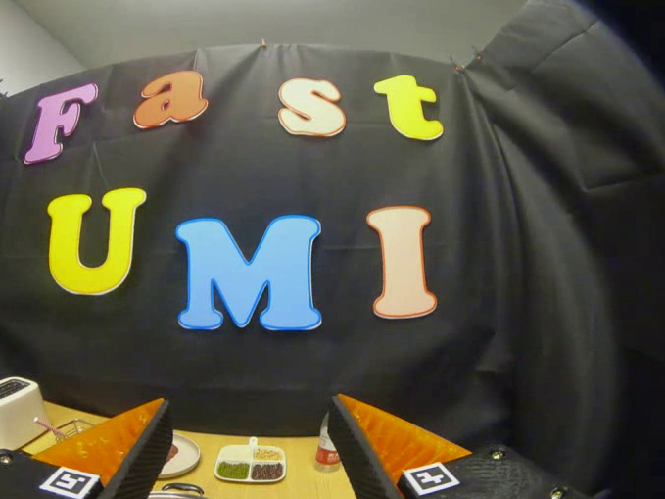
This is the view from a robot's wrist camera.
Operator: How far does the surface at (238, 69) lie from the point of view of this shot? No need to be exact.
Robot: Roughly 728 millimeters.
Operator: which one is more distant the surface at (333, 221) or the surface at (242, 496)
Robot: The surface at (333, 221).
Operator: Quick check: how far is the surface at (187, 222) from the surface at (301, 121)? No need to be exact.
Robot: Roughly 406 millimeters.
Operator: Depth of the surface at (187, 222) from the viewer? No need to be exact.
Robot: Roughly 676 millimeters.
